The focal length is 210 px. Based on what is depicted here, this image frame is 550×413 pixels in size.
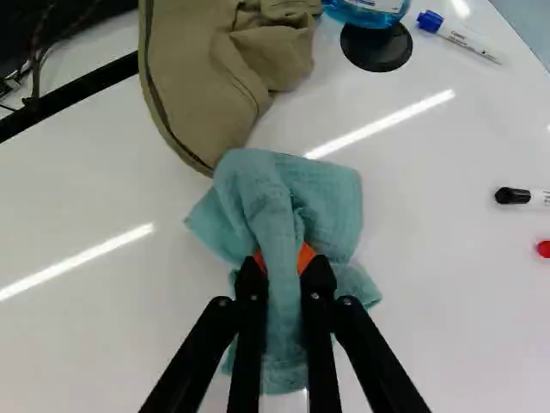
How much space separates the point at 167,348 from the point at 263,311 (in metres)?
0.158

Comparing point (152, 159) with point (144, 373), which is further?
point (152, 159)

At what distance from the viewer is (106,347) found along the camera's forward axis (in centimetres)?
19.6

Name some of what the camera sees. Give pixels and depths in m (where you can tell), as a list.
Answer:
- towel (331,202)
- tabletop (103,336): 0.198 m

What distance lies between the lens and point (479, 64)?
0.244m

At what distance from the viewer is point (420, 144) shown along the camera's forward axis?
0.228 meters

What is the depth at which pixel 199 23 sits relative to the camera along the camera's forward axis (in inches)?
9.01

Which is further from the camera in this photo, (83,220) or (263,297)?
(83,220)

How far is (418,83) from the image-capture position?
0.241 metres

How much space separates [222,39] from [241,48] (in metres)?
0.024

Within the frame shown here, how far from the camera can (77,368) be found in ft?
0.632

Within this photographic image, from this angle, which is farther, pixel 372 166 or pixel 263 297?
pixel 372 166

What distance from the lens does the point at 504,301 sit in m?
0.199

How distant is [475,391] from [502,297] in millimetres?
95

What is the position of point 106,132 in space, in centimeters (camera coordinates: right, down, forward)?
(-20.7, -9.6, 23.5)

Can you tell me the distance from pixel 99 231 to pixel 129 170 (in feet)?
0.236

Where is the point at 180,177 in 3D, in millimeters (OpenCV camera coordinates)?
(-114, -41, 226)

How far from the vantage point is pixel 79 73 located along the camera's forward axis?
0.244 metres
